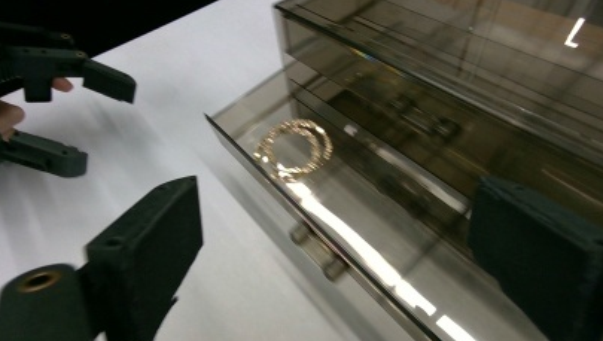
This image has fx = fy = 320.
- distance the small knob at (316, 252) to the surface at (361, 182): 0.09 meters
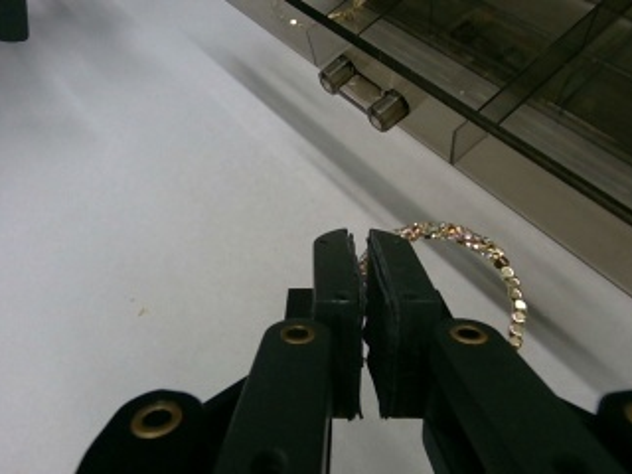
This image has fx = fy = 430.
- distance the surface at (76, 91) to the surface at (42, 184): 0.06 meters
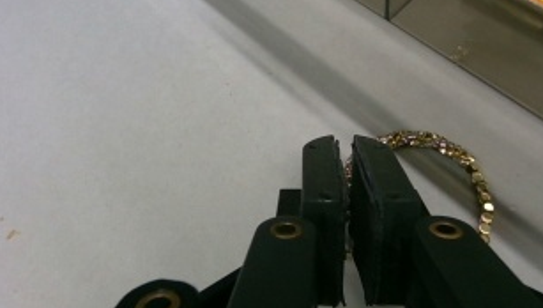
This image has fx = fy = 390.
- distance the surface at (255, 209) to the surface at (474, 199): 0.06 meters
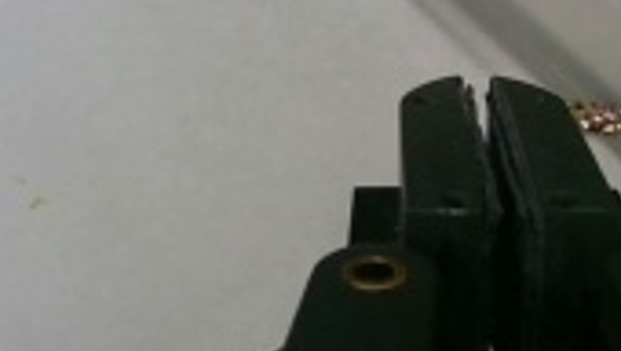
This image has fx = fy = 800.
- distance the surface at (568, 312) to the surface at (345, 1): 0.13 meters
